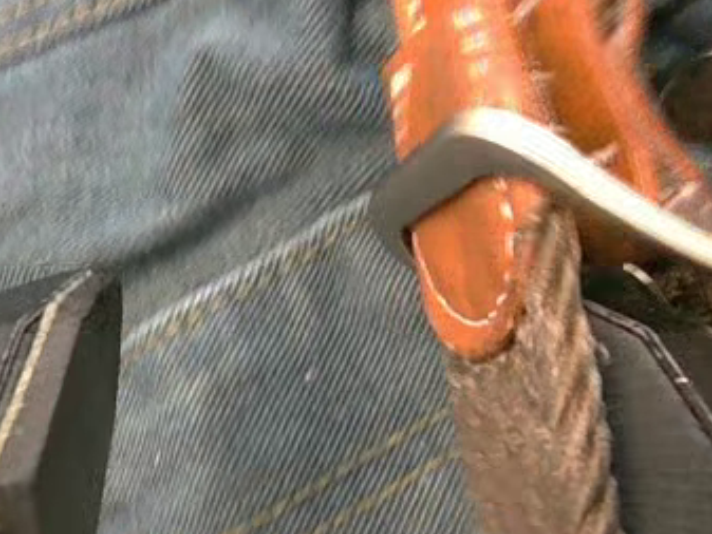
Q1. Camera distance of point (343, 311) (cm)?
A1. about 12.6 centimeters

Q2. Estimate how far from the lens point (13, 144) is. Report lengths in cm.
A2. about 14.0 centimeters

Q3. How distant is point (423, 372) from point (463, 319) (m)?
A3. about 0.040 meters

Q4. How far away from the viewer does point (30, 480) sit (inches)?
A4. about 2.3 inches

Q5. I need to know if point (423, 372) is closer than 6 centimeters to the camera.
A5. no

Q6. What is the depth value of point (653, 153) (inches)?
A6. about 3.1 inches

